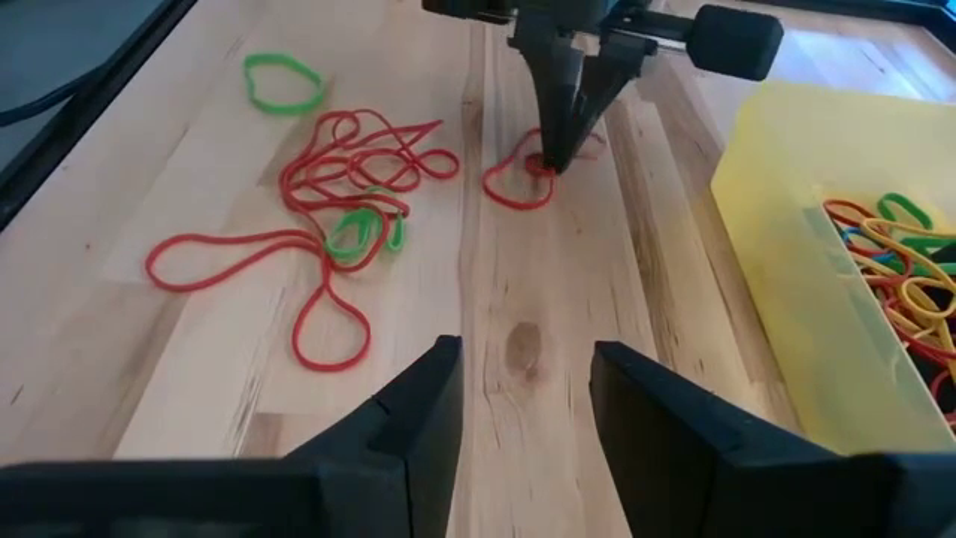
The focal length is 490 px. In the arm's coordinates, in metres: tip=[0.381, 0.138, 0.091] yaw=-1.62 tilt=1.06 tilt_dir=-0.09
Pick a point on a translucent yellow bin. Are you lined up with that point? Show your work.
Translucent yellow bin: pixel (825, 142)
Going straight down, the gripper lands at: (493, 485)
Error right in the image ~ 0.209 m
Error up in the image ~ 0.203 m
Image right, in the arm's axes = (cos(yaw), sin(yaw)) = (cos(-1.62), sin(-1.62)) = (-0.049, -0.999)
Image up, in the arm's axes = (-sin(yaw), cos(yaw)) = (0.999, -0.049)
Move = error right * image right + error up * image up = 0.209 * (-0.049, -0.999) + 0.203 * (0.999, -0.049) = (0.193, -0.219) m
Target = tip + move = (0.381, 0.138) + (0.193, -0.219) = (0.574, -0.081) m
Distance to move = sqrt(0.193**2 + (-0.219)**2) = 0.292 m
Lined up (within 0.02 m)? 0.292 >= 0.02, so no
